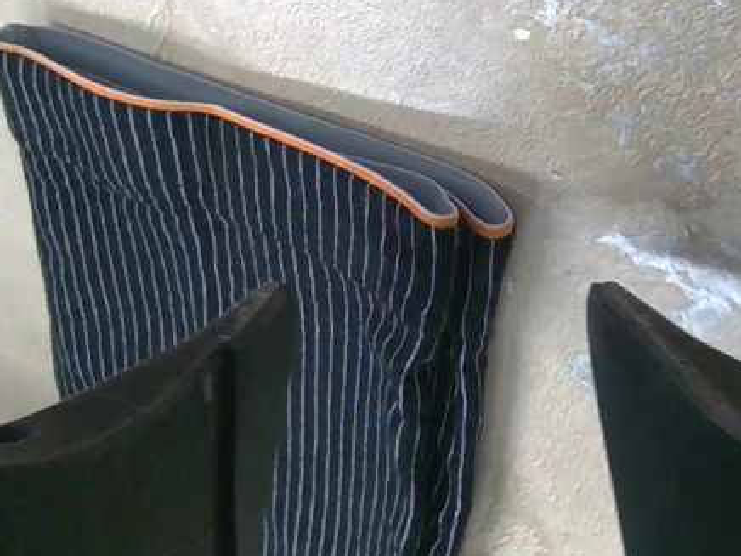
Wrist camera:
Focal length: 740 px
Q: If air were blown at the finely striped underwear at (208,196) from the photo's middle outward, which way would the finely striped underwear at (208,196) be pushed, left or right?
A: Left.
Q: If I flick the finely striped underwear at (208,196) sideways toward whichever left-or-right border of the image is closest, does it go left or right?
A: Left.
